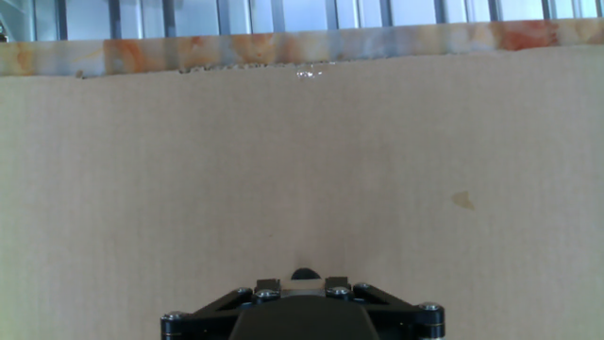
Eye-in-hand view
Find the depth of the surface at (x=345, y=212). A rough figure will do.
298 mm.
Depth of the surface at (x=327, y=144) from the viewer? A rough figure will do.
301 mm.
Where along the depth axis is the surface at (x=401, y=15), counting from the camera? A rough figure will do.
315 mm.
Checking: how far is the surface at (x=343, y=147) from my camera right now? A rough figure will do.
301 mm.
